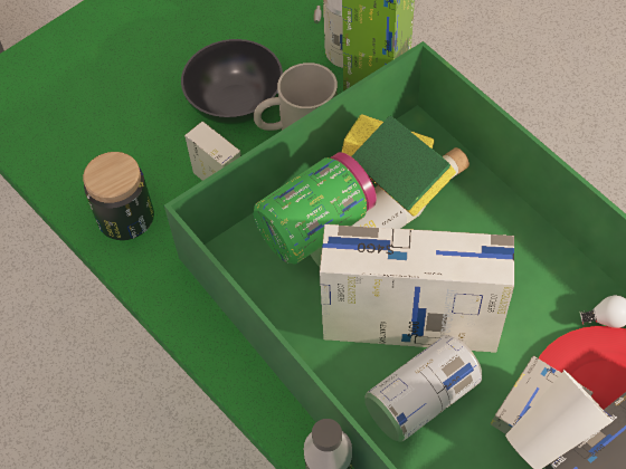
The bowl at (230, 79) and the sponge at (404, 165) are 36 cm apart.
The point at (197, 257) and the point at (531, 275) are 41 cm apart.
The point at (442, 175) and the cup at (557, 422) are 32 cm apart.
